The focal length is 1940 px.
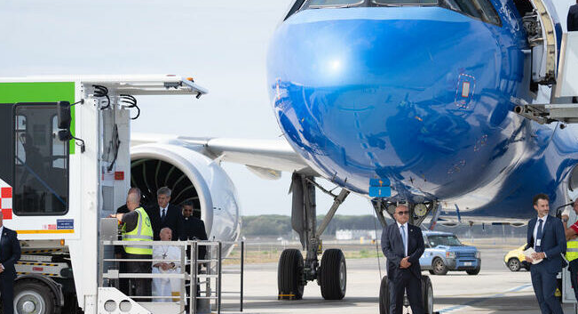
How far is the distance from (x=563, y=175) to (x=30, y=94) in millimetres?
8718

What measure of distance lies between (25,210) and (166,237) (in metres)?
1.49

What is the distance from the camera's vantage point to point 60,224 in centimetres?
1954

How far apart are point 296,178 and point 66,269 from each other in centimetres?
1215

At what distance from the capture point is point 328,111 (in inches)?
693

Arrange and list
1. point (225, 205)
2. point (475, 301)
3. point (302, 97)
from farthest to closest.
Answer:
point (475, 301) → point (225, 205) → point (302, 97)

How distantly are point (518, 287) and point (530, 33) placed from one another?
22.7 metres

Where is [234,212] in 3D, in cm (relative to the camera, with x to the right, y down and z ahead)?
(-80, 81, 2864)

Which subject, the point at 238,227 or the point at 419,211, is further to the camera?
the point at 238,227

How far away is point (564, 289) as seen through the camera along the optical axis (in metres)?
23.2

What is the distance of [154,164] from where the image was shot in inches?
1089

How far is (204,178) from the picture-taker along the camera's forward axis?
26.9m

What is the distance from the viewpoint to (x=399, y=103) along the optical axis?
685 inches

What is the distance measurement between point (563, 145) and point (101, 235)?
8015 mm

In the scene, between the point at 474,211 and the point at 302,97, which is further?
the point at 474,211

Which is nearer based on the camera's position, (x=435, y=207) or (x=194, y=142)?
(x=435, y=207)

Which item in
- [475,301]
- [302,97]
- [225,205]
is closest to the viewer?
[302,97]

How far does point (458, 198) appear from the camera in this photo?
70.4 ft

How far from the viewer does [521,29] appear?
1996cm

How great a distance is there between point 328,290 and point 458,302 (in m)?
2.42

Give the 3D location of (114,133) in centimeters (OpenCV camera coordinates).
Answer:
(-192, -25, 2134)

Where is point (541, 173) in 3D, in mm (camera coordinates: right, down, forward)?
(3221, 215, 24811)

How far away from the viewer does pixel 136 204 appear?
778 inches
